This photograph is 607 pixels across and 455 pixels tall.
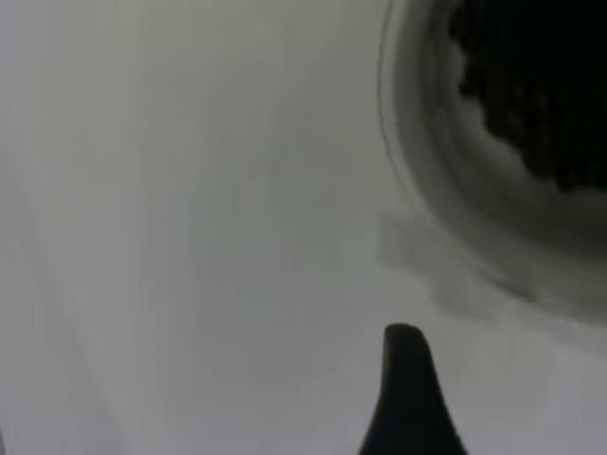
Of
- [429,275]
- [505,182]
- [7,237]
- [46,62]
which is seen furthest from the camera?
[7,237]

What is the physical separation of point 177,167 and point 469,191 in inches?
4.57

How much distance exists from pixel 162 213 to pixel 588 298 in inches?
6.54

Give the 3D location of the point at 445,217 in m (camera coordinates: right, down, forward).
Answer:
(0.046, -0.006, 0.197)

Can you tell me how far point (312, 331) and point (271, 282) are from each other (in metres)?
0.026

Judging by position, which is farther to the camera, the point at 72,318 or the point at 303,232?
the point at 72,318

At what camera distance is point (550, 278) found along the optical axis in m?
0.190

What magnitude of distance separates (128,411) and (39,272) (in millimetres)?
85

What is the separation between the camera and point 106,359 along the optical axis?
0.978 ft

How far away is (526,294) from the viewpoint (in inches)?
7.69

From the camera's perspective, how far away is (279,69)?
20.3 cm

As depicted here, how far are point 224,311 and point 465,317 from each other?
10.4 cm

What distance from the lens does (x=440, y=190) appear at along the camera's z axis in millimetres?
193

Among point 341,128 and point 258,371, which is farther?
point 258,371

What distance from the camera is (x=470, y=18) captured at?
6.82 inches

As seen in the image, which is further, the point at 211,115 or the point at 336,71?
the point at 211,115

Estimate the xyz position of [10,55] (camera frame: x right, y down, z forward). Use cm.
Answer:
(-12.7, -7.6, 24.8)

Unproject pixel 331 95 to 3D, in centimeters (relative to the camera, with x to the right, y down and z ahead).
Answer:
(0.7, -4.8, 19.9)

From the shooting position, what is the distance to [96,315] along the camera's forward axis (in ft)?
0.947

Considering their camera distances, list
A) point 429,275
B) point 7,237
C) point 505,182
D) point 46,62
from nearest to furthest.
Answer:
point 505,182 < point 429,275 < point 46,62 < point 7,237

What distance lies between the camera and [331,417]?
0.828 ft

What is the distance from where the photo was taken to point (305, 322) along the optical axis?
0.785ft

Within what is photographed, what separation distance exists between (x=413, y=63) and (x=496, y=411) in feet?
0.429
